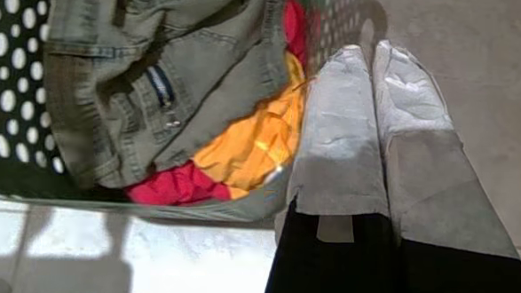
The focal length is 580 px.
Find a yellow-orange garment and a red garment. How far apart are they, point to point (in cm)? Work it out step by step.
Yellow-orange garment: pixel (251, 148), depth ≈ 60.0 cm
Red garment: pixel (180, 186), depth ≈ 62.9 cm
Gap in the image plane ≈ 9.4 cm
Depth gap = 62.9 - 60.0 = 2.9 cm
Straight-line distance = √(gap in the image plane² + depth gap²) = √(9.4² + 2.9²) = 9.8 cm
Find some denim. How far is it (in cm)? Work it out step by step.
Location: (164, 44)
Edge pixels: (44, 55), (285, 49)
Apparent span = √((285 - 44)² + (55 - 49)²) = 241 px
Real span ≈ 22.5 cm
Distance from the camera = focal length × real span / apparent span = 580 × 22.5 / 241 = 54.1 cm
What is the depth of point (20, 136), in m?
0.50
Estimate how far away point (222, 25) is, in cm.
63.8
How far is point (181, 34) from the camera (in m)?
0.60
